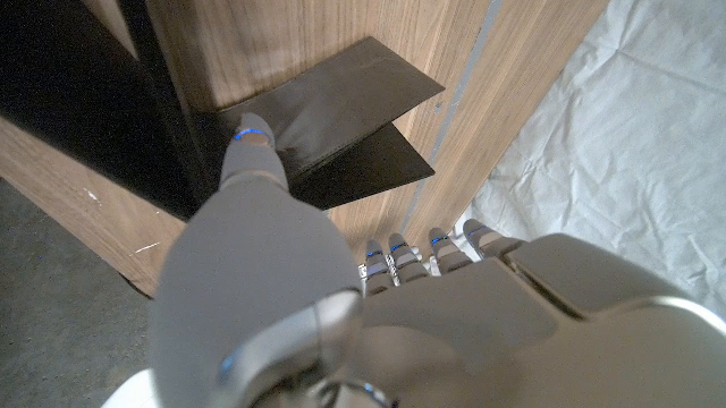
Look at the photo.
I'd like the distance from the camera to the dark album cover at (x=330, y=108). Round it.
Somewhere near 19 centimetres.
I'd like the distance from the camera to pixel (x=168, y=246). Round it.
Somewhere near 31 centimetres.
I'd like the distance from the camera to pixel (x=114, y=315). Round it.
Somewhere near 70 centimetres.
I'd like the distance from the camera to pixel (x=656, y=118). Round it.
Somewhere near 39 centimetres.
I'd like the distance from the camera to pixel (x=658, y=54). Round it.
Somewhere near 37 centimetres.
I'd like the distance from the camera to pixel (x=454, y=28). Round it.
Somewhere near 29 centimetres.
